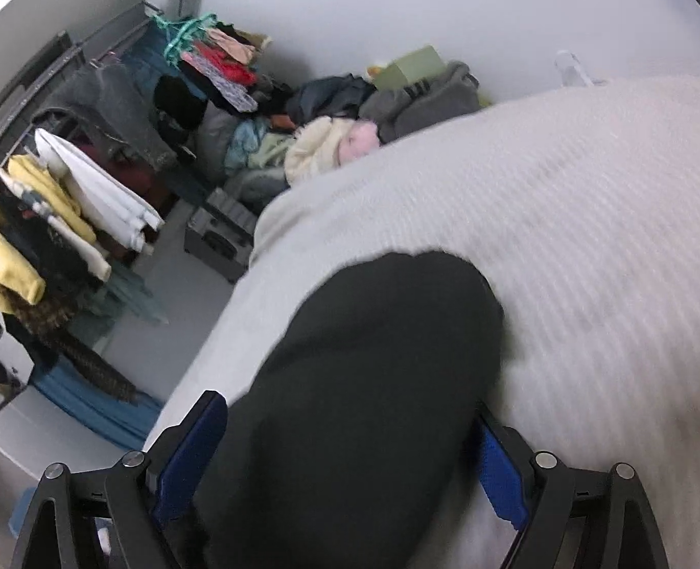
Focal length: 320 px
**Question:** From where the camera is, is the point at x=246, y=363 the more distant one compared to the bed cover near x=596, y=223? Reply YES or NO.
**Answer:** YES

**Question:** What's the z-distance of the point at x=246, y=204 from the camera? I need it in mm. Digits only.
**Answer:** 1538

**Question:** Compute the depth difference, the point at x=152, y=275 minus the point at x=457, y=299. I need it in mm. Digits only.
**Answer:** 1633

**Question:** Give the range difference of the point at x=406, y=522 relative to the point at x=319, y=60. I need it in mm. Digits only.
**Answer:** -1259

